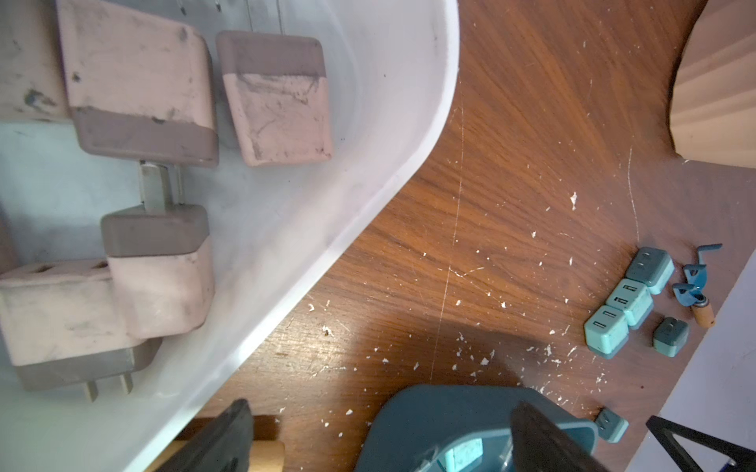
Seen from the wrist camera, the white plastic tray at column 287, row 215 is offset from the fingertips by 1.9 in left.
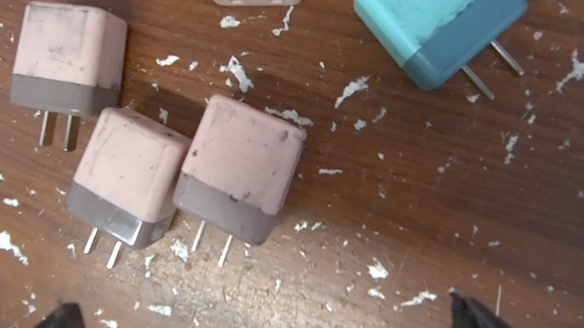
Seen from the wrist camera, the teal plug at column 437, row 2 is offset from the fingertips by 2.5 in right.
